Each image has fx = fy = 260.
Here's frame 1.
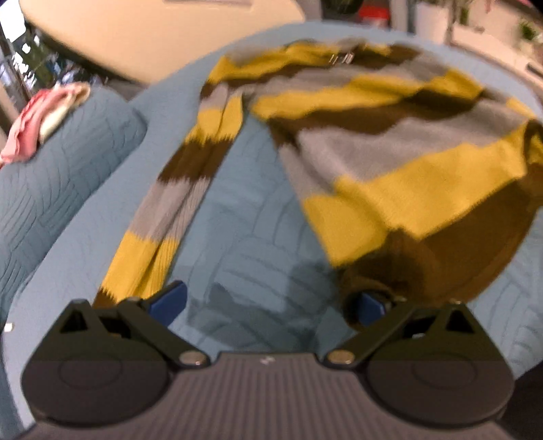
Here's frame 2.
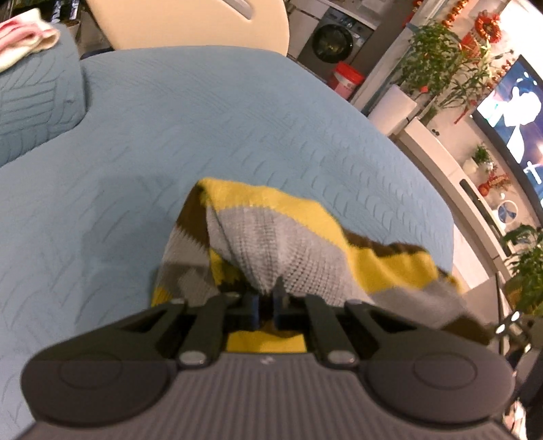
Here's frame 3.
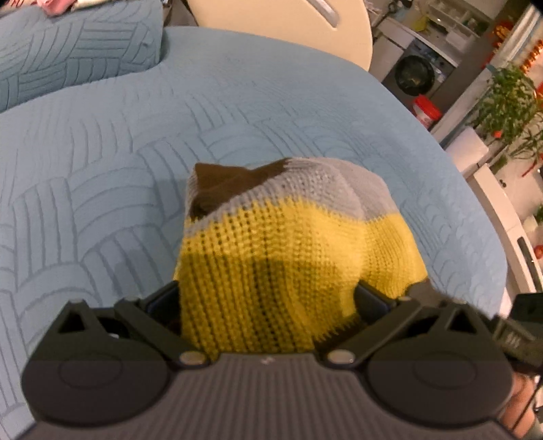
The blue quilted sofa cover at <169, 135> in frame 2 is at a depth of thirty-three centimetres.
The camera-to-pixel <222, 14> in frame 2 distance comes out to sixty-six centimetres.
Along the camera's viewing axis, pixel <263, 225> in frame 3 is eleven centimetres out.
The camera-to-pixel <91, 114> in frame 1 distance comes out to thirty-three centimetres.
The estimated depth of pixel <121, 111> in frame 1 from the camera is thirty-seven centimetres.
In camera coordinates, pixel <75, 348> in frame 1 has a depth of five centimetres.
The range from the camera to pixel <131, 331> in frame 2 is seven centimetres.
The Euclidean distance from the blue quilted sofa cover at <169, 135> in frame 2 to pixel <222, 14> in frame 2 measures sixty-eight centimetres.
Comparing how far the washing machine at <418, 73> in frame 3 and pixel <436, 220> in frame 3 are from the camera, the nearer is pixel <436, 220> in frame 3.
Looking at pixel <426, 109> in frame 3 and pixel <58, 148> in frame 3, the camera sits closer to pixel <58, 148> in frame 3.
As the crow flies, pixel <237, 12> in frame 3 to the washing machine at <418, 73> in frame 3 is two hundred twenty-two centimetres.
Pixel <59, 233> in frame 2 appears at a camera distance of nineteen centimetres.
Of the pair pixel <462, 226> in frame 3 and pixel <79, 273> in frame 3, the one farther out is pixel <462, 226> in frame 3.
